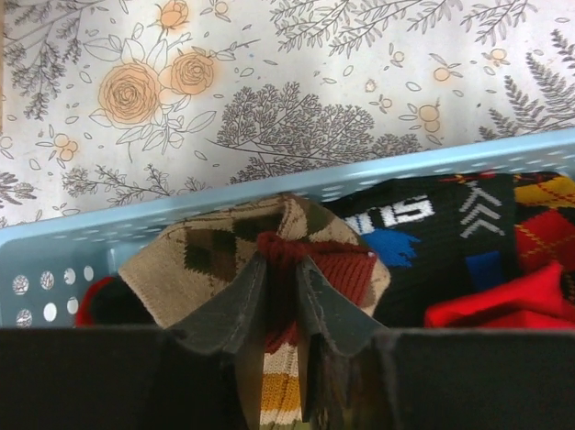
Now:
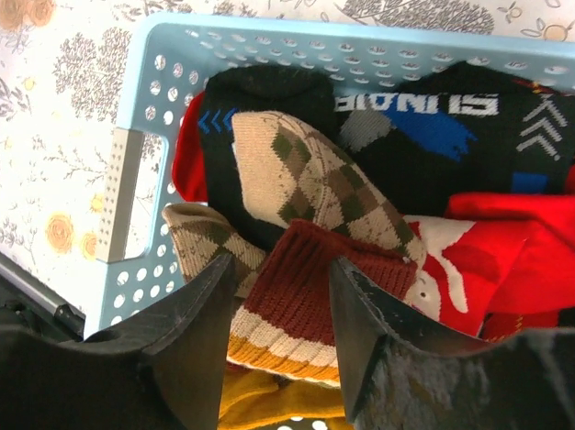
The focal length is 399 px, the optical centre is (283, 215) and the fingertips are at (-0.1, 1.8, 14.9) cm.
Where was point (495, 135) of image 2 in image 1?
[436, 231]
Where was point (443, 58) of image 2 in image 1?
[369, 181]
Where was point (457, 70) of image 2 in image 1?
[383, 185]
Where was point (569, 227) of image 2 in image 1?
[550, 299]
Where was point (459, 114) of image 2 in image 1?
[397, 224]
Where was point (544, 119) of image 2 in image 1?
[479, 205]
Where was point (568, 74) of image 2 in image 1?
[490, 164]
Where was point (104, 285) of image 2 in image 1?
out of view
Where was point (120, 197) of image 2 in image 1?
out of view
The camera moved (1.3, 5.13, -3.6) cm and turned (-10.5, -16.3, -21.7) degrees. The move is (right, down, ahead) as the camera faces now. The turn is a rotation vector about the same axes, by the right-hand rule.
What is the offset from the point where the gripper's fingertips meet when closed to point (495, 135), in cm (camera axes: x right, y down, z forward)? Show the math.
Match in image 1: (436, 231)
Lens distortion: small
With the camera's turn undone = (436, 231) rotated by (10.5, 16.3, 21.7) degrees = (577, 244)
Disparity in y = 244 − 135 = 109 px
Pixels from centre = 244 − 215 = 29 px
Depth = (focal length × move down − pixels from centre × move ahead) / disparity = (399 × 5.13 − 29 × (-3.6)) / 109 = (2046.87 − (-104.4)) / 109 = 2151.27 / 109 = 19.7 cm
Right of the camera = (x − centre x) × depth / focal length = (495 − 283) × 19.7 / 399 = 10.5 cm
Down from the camera = (y − centre y) × depth / focal length = (135 − 215) × 19.7 / 399 = -3.9 cm
From the fingertips = (right, down, depth) − fingertips = (10.5, -3.9, 19.7) − (-0.1, 1.8, 14.9) = (10.6, -5.7, 4.8) cm
Between the fingers? no
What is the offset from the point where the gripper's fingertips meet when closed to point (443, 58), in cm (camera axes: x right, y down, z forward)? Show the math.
Match in image 1: (369, 181)
Lens distortion: small
With the camera's turn undone = (369, 181) rotated by (10.5, 16.3, 21.7) degrees = (524, 162)
Disparity in y = 162 − 58 = 104 px
Pixels from centre = 162 − 215 = -53 px
Depth = (focal length × move down − pixels from centre × move ahead) / disparity = (399 × 5.13 − (-53) × (-3.6)) / 104 = (2046.87 − 190.8) / 104 = 1856.07 / 104 = 17.8 cm
Right of the camera = (x − centre x) × depth / focal length = (443 − 283) × 17.8 / 399 = 7.1 cm
Down from the camera = (y − centre y) × depth / focal length = (58 − 215) × 17.8 / 399 = -7.0 cm
From the fingertips = (right, down, depth) − fingertips = (7.1, -7.0, 17.8) − (-0.1, 1.8, 14.9) = (7.2, -8.8, 2.9) cm
Between the fingers? no
